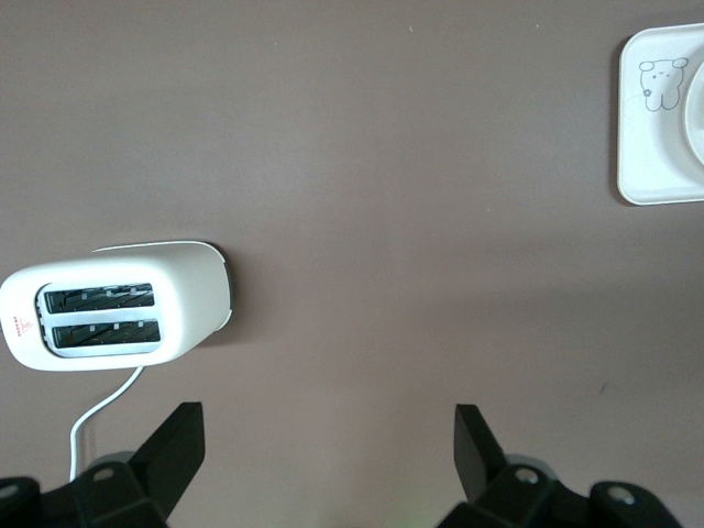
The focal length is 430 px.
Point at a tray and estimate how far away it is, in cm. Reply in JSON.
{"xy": [648, 182], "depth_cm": 57.0}
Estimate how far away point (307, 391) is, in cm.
64.7
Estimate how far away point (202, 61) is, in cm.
58.2
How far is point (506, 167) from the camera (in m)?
0.58
